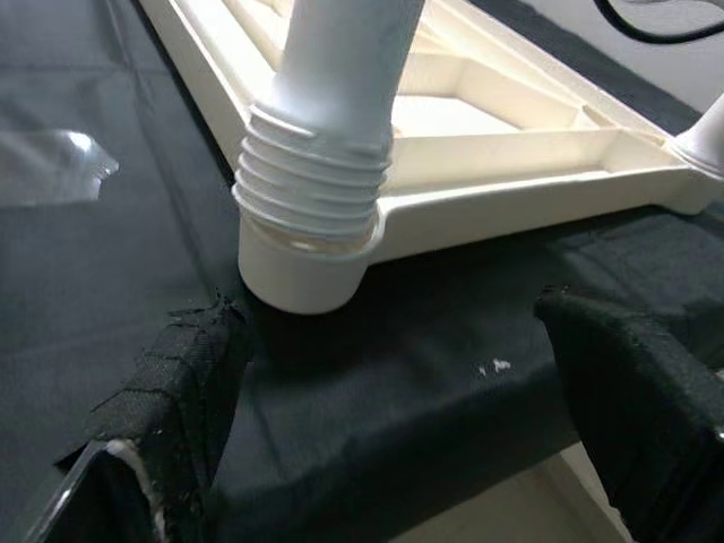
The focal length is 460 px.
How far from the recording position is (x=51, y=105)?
0.707ft

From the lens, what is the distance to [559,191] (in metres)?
0.238

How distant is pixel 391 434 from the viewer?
0.148 m

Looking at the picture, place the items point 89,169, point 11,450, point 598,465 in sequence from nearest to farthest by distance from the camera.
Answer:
point 598,465, point 11,450, point 89,169

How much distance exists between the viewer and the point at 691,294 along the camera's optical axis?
257 millimetres

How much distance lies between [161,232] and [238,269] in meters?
0.035

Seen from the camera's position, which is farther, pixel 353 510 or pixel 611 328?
pixel 353 510

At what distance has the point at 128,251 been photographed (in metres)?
0.168

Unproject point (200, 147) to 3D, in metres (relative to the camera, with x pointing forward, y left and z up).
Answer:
(0.225, 0.082, 0.061)

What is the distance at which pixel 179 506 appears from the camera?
6.7 centimetres

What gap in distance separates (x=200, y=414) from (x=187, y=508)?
0.045 ft

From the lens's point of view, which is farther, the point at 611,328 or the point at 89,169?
the point at 89,169

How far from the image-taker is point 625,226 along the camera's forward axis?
29.4 cm

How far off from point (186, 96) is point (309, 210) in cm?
16.0

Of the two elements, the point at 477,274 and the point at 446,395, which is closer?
the point at 446,395

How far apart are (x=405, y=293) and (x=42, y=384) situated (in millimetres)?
126

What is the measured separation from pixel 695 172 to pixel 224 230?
12.45 inches

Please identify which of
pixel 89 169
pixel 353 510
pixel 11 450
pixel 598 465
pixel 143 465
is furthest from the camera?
pixel 89 169

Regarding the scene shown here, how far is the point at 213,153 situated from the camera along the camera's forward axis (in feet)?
0.740

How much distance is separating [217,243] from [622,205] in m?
0.257

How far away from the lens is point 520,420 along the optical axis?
0.179 m

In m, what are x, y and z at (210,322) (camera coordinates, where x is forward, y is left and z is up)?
(0.085, 0.029, -0.009)

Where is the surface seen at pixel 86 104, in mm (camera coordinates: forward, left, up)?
(224, 138, 82)
